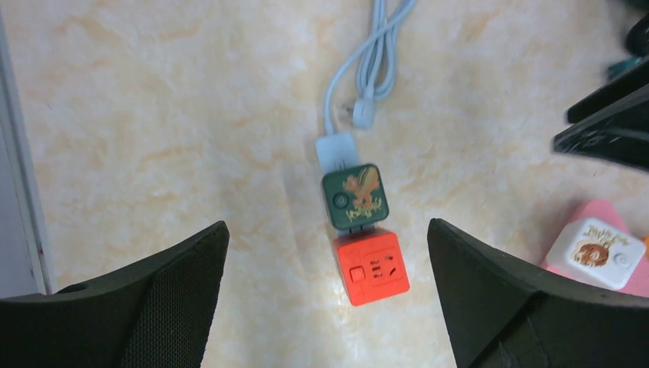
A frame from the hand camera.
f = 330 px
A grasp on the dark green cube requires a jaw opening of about 6 centimetres.
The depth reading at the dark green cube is 32 centimetres.
